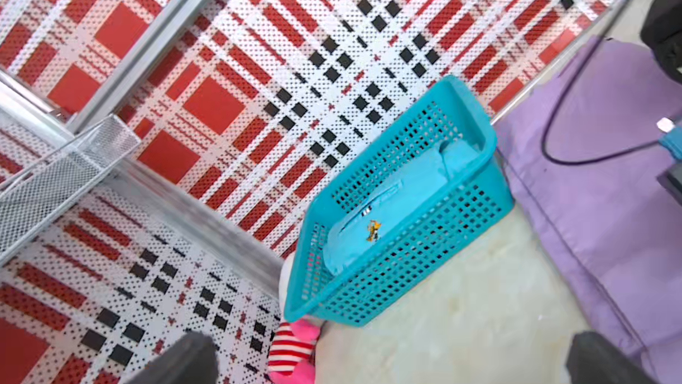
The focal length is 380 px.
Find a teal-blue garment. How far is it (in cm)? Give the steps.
Position in the image: (427, 172)
Endpoints: (323, 259), (465, 141)
Span in pixels = √((465 − 323)² + (259 − 141)²) = 185 px
Actual span ≈ 26.3 cm
Depth = focal length × actual span / span in pixels = 380 × 26.3 / 185 = 54.0 cm
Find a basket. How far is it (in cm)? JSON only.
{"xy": [472, 203], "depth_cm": 44.3}
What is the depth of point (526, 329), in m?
0.356
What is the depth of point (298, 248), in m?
0.597
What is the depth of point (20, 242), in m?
0.383
